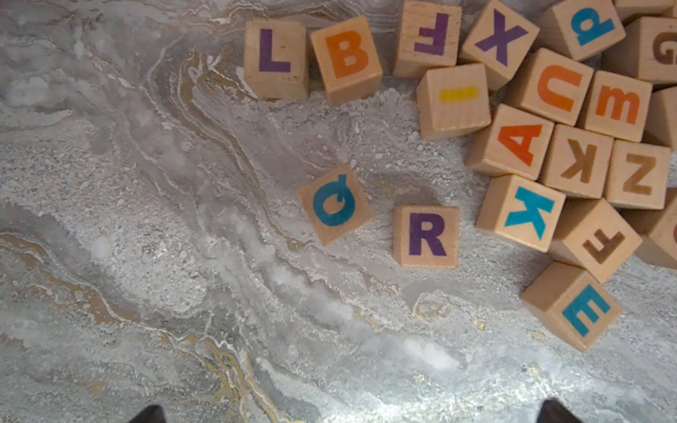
How far away from the viewer does the point at (201, 118) sit? ~21.8 cm.
How far away from the viewer does the point at (276, 351) sit? ~21.9 cm.
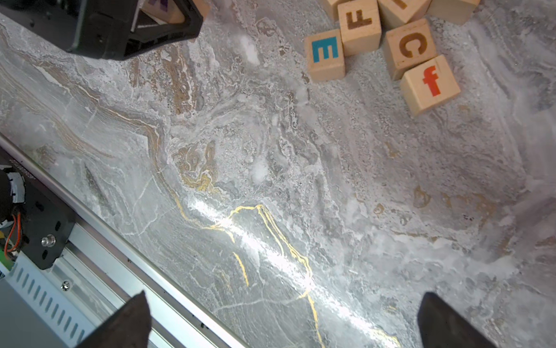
How far away from the viewer does the point at (126, 194) sit? ~30.1 cm.
How far away from the viewer does the point at (462, 55) sit? ~21.5 cm.
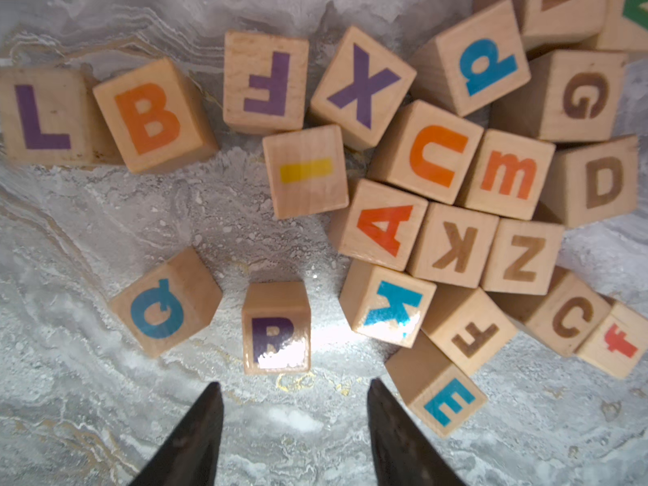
How far away from the viewer does the point at (256, 25) sit? ~11.5 cm.
How far away from the viewer does the point at (390, 183) sit? ~11.2 cm.
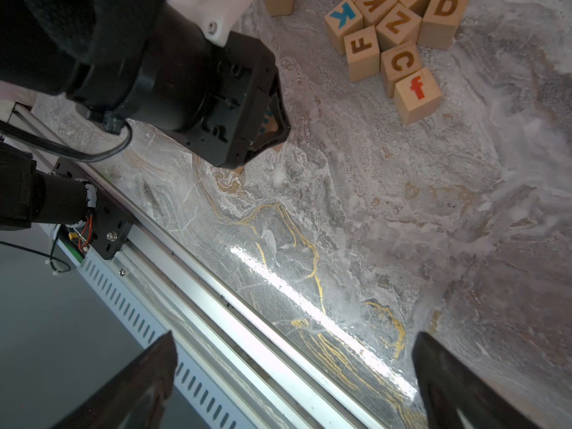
How far away from the viewer does the point at (355, 49) sit? ~23.4 cm.
How far away from the viewer does the point at (126, 266) sit? ~34.5 cm.
